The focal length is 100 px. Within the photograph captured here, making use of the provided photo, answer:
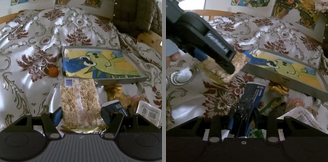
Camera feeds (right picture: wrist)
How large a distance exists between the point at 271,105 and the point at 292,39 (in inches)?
23.64

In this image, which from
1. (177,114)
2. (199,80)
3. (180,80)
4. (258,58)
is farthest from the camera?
(258,58)

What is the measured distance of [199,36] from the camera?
0.086m

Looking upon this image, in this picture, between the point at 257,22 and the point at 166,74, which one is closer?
the point at 166,74

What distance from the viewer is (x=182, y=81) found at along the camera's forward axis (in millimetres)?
201

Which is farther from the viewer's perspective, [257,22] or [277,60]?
[257,22]

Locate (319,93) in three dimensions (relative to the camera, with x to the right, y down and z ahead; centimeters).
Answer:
(23.8, 3.8, 26.6)

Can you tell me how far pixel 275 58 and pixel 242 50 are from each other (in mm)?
179

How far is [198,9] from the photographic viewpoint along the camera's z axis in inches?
19.75

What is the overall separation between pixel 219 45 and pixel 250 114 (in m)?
0.088

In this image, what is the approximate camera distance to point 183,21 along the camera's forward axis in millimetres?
73

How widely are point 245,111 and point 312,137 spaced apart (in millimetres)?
84

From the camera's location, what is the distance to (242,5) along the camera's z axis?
1.015 m

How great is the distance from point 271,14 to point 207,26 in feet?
3.936

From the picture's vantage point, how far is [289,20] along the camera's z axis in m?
0.938

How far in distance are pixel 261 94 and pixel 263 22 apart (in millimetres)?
737

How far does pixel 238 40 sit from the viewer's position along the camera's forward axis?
0.546 metres

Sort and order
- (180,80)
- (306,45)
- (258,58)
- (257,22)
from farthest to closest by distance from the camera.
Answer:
(257,22) → (306,45) → (258,58) → (180,80)

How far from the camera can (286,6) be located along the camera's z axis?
85.6cm

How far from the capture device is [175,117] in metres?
0.132

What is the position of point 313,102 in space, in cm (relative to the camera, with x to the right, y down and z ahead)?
(22.1, 6.6, 27.3)

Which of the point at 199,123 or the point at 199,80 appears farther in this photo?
the point at 199,80

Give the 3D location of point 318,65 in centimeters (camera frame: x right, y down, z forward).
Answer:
(44.3, -10.5, 50.4)
